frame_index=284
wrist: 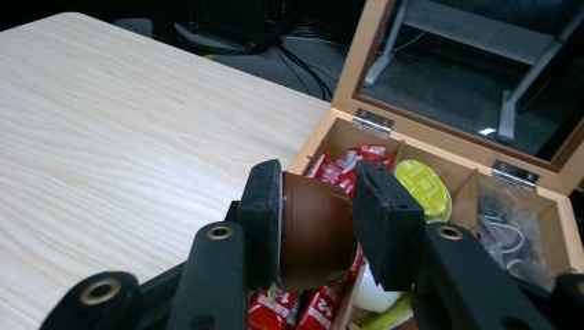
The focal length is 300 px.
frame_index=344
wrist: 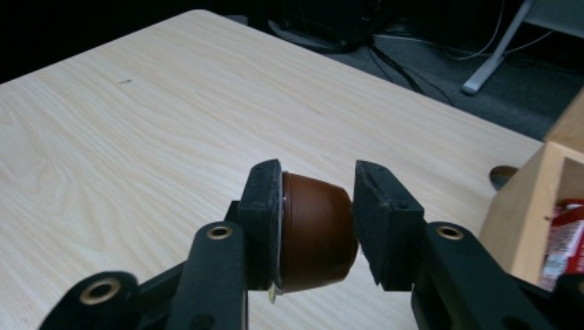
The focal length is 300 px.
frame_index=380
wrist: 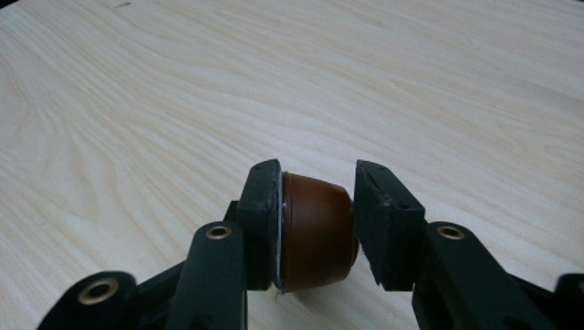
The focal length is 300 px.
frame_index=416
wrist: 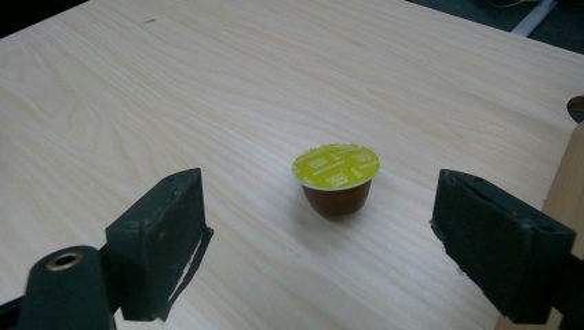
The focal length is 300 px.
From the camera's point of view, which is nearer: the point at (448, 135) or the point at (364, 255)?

The point at (364, 255), I think.

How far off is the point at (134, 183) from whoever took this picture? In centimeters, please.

Roughly 22.3 cm from the viewpoint.

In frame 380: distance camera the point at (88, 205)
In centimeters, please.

It's 17.5 cm away.

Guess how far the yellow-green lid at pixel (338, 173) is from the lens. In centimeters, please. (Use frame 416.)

Looks like 17.6 cm.

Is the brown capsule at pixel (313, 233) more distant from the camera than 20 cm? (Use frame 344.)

no

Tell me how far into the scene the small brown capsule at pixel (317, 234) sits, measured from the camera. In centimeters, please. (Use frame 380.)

It's roughly 9.3 cm from the lens.

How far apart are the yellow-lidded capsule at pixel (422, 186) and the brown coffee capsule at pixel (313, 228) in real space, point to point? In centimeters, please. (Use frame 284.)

About 19.4 cm, straight-line.

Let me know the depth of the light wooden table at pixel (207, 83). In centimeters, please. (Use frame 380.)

Maybe 22.6 cm.

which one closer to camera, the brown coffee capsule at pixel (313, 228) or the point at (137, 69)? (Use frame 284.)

Closer: the brown coffee capsule at pixel (313, 228)

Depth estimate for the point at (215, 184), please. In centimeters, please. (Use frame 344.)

Around 27.9 cm.

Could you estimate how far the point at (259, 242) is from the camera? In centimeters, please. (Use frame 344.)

Looks like 7.6 cm.

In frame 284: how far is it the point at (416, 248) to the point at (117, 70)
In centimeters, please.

roughly 48.7 cm

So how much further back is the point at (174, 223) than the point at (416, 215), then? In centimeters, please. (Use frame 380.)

The point at (174, 223) is farther by 9.2 cm.

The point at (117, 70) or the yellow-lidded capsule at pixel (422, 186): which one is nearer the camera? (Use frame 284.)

Pretty sure it's the yellow-lidded capsule at pixel (422, 186).

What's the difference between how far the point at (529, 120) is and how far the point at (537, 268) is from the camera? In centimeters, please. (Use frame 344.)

The point at (529, 120) is farther by 119.9 cm.

